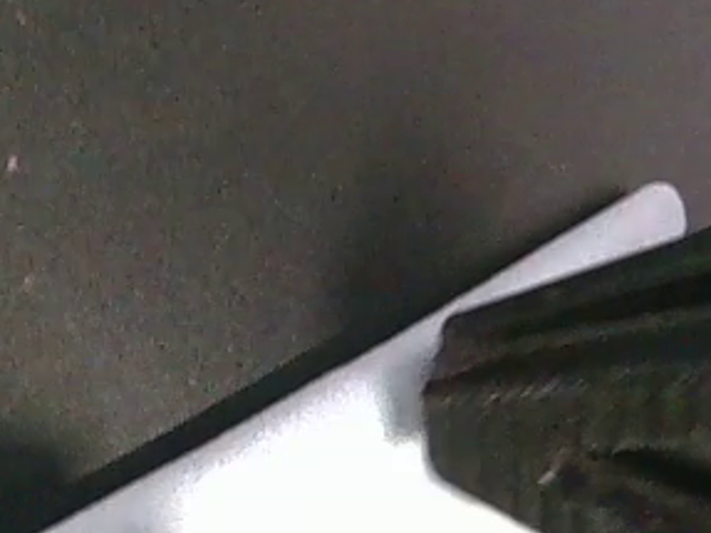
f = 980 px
Prompt: The spot at column 462, row 216: less than 9 centimeters from camera?
Response: No.

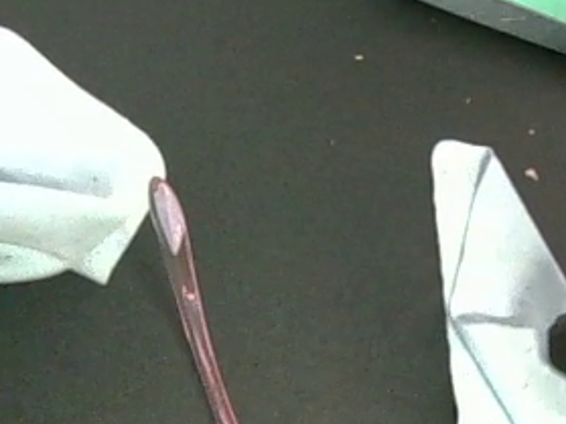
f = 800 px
Prompt: The spot at column 441, row 7: less than 56 centimeters from camera?
Response: Yes.

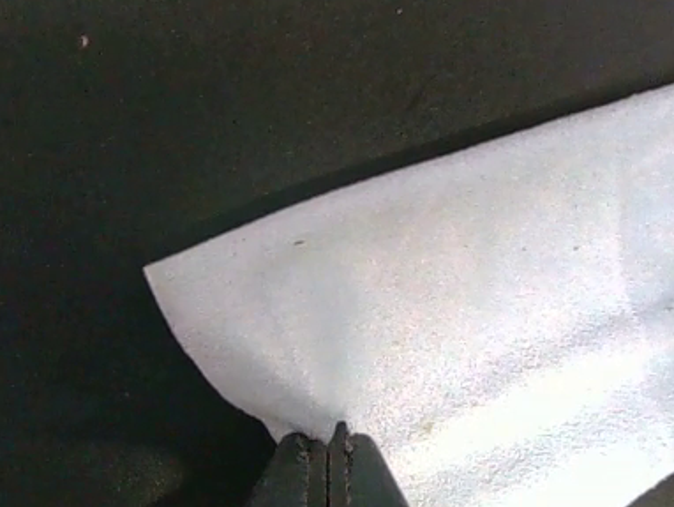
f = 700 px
Prompt: The spot at column 671, row 361: less than 29 centimeters from camera?
Response: Yes.

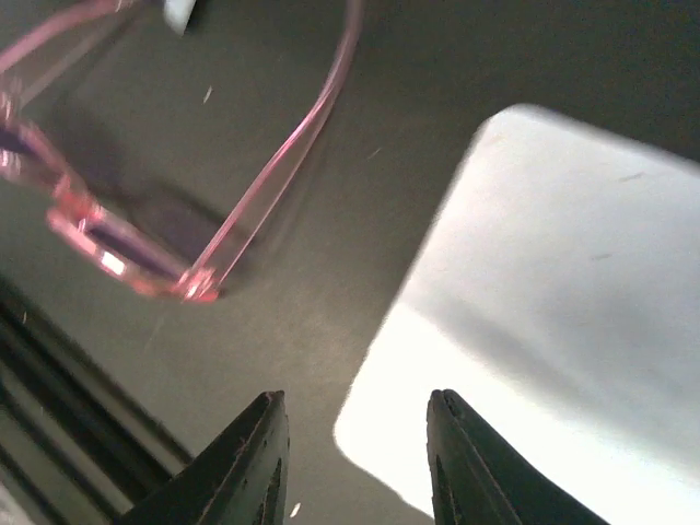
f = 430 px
Prompt: The spot at column 576, row 78: less than 7 centimeters from camera?
Response: No.

